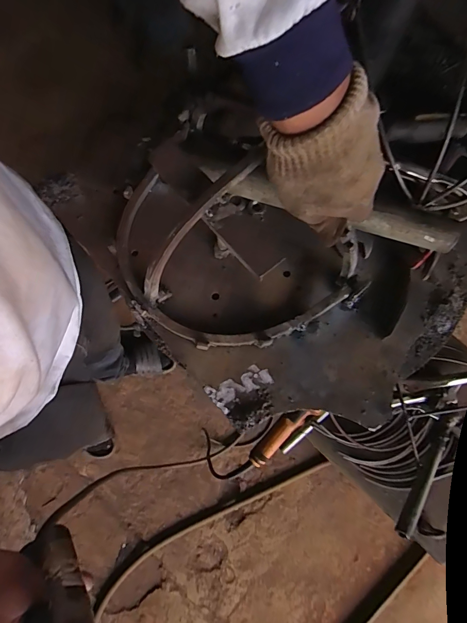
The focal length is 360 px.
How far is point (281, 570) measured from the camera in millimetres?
963

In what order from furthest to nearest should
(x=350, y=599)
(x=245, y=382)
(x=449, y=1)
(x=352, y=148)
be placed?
1. (x=350, y=599)
2. (x=449, y=1)
3. (x=245, y=382)
4. (x=352, y=148)

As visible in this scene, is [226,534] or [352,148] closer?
[352,148]

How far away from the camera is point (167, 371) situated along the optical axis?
3.596ft

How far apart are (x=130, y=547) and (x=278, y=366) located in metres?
0.927

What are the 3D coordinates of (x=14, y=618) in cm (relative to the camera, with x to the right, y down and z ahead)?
(-16.9, 23.7, 28.0)

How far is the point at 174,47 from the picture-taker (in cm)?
129.5

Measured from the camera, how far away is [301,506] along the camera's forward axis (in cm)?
101.6

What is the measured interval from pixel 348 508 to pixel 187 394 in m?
0.552

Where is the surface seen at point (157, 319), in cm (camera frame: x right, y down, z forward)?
(-7.3, 0.8, 35.3)

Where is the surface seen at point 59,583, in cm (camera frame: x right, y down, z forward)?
(-12.7, 19.9, 26.6)

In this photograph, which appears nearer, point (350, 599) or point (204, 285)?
point (204, 285)

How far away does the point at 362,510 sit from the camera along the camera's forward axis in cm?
100.3

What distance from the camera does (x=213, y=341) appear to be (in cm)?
34.7

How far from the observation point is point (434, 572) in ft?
3.192

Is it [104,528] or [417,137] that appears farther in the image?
[104,528]

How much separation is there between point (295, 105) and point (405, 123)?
0.836 feet

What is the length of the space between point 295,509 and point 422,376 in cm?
60.2

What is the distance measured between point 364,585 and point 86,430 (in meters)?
0.831

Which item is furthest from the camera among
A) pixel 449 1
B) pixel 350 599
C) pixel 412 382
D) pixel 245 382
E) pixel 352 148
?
pixel 350 599

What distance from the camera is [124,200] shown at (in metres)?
0.396

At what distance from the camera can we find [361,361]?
1.164ft

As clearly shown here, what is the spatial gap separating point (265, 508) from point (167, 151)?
100.4cm
